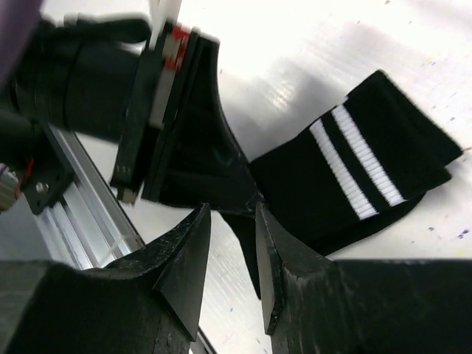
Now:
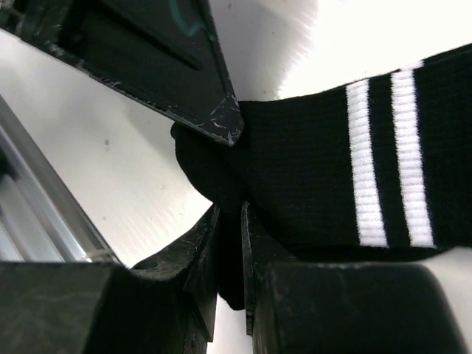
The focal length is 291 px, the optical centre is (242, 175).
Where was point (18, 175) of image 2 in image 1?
[80, 183]
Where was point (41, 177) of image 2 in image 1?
[96, 184]
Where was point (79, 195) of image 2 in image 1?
hidden
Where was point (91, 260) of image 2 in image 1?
[124, 241]
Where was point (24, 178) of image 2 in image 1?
[85, 185]
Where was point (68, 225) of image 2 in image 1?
[111, 217]
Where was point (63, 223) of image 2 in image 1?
[108, 216]
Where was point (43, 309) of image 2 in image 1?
on the gripper
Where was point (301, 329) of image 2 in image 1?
on the gripper
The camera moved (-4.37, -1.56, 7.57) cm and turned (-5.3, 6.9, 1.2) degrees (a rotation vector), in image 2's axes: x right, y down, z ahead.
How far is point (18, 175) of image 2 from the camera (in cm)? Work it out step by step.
Match in image 1: (80, 183)
Lens distortion: small
With the camera's turn undone = (80, 183) rotated by (5.3, -6.9, -1.2) degrees = (30, 160)
Shift in y = 160 - 175 = -15 px
Pixels from centre = 160 - 175 = -15 px
Depth = (focal length × move down - pixels from centre × move ahead) / shift = (291 × (-1.56) - (-15) × 7.57) / (-15) = (-453.96 - (-113.55)) / (-15) = -340.41 / (-15) = 22.7 cm
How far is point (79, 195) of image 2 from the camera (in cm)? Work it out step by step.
Match in image 1: hidden, so can't triangulate
Estimated depth ≈ 20.1 cm
